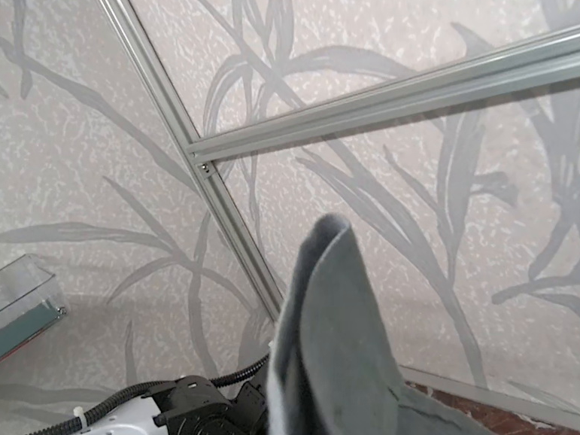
> Depth estimate for pixel column 218, row 53, please. Roughly is fine.
0.71 meters, roughly.
> Guess how far pixel column 160, row 270 is from the lens. Roughly is fine.
Roughly 0.85 meters.
> checking depth order, pixel column 48, row 55 or pixel column 387, row 7 nearer the camera?
Pixel column 387, row 7.
> Measure how far pixel column 91, row 38 and pixel column 387, row 7 are from each other. Roughly is fine.
Straight line: 0.50 meters.
> Quick one: depth of pixel column 525, row 104? Roughly is fine.
I'd estimate 0.46 meters.
